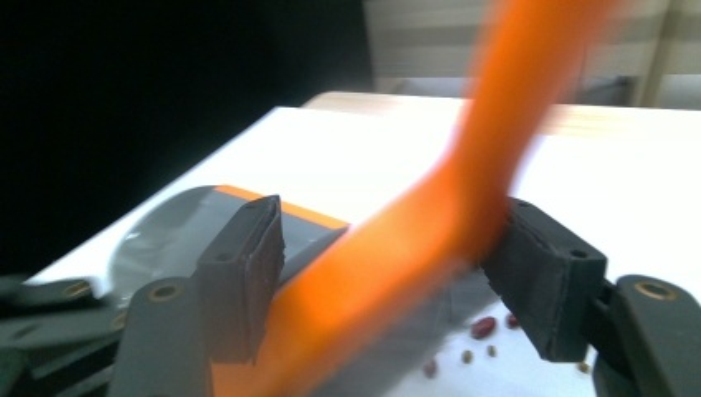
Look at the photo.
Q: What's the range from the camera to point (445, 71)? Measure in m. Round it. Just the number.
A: 1.50
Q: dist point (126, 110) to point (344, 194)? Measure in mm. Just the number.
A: 594
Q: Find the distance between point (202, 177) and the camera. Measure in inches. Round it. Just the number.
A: 17
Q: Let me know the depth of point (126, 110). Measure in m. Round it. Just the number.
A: 0.70
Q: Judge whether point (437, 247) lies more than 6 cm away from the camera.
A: Yes
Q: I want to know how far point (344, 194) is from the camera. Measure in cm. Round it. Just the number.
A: 34
